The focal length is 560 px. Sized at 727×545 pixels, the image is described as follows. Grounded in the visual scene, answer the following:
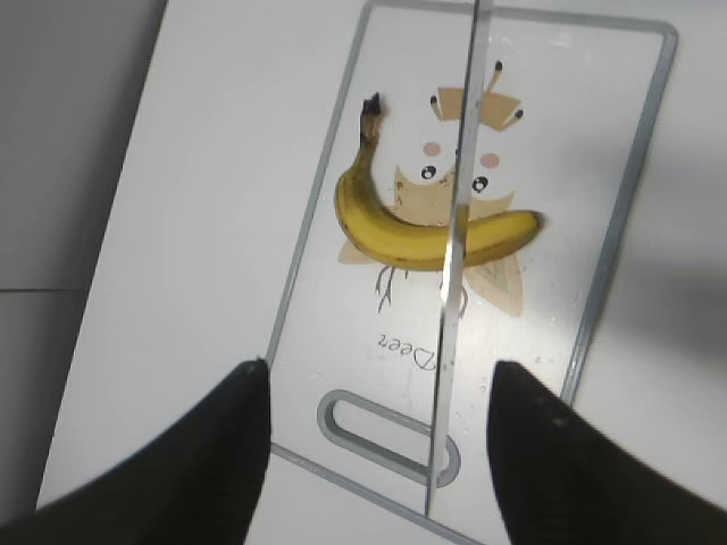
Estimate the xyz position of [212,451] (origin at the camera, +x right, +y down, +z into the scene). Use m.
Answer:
(-0.023, 0.030, 0.085)

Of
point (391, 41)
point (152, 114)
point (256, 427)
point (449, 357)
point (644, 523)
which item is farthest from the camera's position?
point (152, 114)

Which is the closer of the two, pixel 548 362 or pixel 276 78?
pixel 548 362

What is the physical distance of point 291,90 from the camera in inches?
18.27

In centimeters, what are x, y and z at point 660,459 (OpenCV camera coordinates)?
(18.0, 12.5, 34.4)

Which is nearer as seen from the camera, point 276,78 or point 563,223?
point 563,223

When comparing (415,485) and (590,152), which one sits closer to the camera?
(590,152)

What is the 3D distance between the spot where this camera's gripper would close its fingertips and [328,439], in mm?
327

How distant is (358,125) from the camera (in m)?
0.434

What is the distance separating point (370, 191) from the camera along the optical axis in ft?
1.368

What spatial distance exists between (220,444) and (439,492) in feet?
1.121

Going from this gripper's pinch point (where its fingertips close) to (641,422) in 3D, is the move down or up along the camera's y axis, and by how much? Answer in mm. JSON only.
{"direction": "down", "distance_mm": 72}

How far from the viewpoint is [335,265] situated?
1.422 ft

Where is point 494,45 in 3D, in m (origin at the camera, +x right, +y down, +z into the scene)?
(0.091, -0.148, 0.397)

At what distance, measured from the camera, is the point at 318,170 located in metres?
0.446

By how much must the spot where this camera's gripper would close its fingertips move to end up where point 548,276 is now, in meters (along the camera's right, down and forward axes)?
(0.118, -0.018, 0.252)

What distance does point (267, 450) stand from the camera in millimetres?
118

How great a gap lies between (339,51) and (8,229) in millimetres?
332

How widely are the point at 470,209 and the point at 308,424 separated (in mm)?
207

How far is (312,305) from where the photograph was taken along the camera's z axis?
1.442 ft

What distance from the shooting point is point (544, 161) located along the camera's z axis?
1.239ft

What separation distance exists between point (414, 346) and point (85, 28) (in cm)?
41.0

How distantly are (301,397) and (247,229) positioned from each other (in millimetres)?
147

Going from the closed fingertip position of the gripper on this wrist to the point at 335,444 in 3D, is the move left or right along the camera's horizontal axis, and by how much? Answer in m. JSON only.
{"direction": "left", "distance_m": 0.026}

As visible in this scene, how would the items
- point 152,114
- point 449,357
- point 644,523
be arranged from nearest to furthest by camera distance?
point 644,523 < point 449,357 < point 152,114

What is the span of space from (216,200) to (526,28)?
0.283m

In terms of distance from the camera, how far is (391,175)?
41.9 cm
